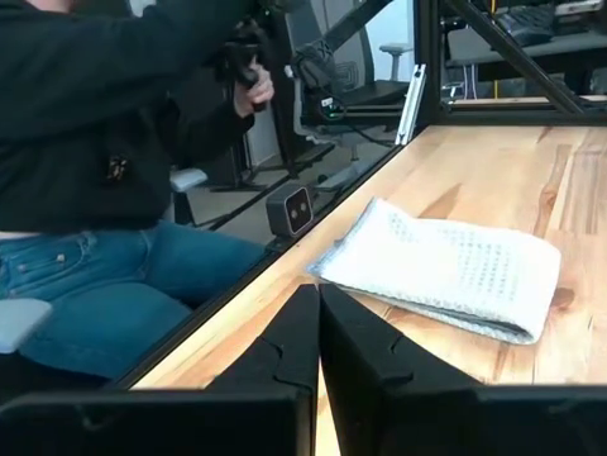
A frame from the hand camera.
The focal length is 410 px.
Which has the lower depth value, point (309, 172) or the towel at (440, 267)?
towel at (440, 267)
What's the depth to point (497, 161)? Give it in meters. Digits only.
0.586
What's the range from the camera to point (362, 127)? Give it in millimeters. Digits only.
848
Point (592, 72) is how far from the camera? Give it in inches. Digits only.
42.2
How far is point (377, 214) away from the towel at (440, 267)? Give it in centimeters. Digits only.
8.5
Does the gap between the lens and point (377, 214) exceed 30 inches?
no
